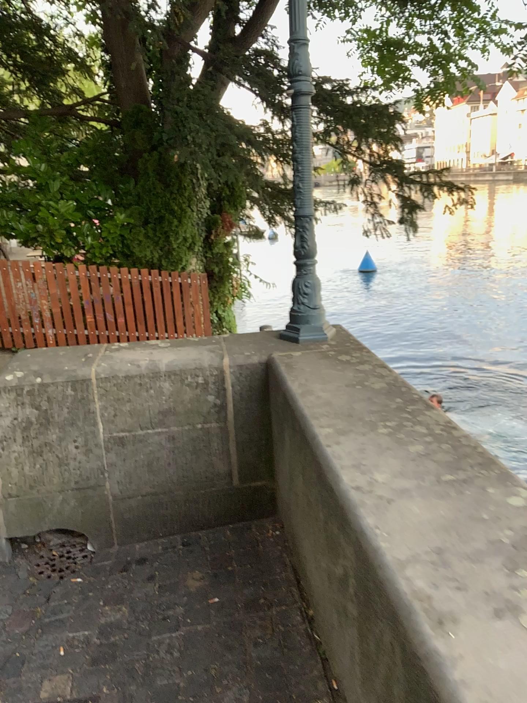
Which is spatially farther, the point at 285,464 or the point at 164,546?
the point at 164,546

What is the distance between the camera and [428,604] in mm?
1015

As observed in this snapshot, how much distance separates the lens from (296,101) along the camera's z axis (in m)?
2.49

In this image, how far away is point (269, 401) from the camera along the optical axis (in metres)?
2.49

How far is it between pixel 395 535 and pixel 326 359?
120 centimetres

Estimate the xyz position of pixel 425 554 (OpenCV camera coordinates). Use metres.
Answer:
(0.31, 0.40, 1.14)

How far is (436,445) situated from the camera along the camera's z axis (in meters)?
1.58

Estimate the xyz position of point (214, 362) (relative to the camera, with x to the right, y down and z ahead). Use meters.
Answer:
(-0.22, 0.06, 2.51)

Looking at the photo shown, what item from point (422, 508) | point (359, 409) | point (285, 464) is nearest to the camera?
point (422, 508)

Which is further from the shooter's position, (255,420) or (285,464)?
(255,420)

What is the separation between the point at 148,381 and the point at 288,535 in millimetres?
853

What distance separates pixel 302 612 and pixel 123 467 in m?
0.98

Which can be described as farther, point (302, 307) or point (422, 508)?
point (302, 307)

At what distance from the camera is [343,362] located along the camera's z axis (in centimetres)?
231

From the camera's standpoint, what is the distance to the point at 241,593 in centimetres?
221

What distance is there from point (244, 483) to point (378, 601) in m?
1.58

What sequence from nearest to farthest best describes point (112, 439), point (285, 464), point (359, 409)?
point (359, 409) < point (285, 464) < point (112, 439)

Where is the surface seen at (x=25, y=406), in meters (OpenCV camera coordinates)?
(-0.99, 0.24, 2.43)

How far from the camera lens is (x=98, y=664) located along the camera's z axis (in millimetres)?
1922

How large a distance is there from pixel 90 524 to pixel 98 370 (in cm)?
71

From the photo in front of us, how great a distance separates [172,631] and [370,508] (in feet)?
3.64

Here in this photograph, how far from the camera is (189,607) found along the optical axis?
2.17 m

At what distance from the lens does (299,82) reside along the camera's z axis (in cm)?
250
